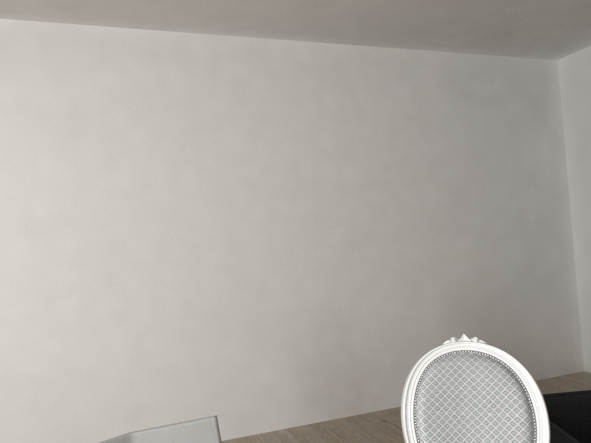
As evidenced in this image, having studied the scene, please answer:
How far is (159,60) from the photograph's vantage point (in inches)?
116

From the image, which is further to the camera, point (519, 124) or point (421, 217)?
point (519, 124)

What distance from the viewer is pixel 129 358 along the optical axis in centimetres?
279

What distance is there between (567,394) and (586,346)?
8.65ft

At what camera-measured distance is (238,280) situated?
301cm

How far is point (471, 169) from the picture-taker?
3612 millimetres

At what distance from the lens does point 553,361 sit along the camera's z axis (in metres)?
3.75

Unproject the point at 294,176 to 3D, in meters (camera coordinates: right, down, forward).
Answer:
(-0.01, -0.28, 3.17)

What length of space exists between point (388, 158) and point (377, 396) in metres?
1.54

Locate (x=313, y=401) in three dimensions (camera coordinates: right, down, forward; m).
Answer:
(0.11, 1.10, 3.12)

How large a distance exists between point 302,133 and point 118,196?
3.82 ft

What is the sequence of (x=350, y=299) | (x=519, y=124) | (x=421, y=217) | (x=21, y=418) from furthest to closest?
(x=519, y=124), (x=421, y=217), (x=350, y=299), (x=21, y=418)

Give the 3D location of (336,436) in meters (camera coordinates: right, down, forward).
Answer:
(0.23, 1.21, 2.89)

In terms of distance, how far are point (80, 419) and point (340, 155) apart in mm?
2123

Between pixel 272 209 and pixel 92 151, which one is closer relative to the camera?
pixel 92 151

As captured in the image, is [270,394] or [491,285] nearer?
[270,394]

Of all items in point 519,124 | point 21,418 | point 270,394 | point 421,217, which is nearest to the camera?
point 21,418

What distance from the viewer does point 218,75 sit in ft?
9.99

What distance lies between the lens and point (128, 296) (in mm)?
2806

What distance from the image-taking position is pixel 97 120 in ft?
9.21

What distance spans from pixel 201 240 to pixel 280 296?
584 millimetres

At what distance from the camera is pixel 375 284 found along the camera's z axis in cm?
331

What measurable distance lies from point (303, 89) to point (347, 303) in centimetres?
138
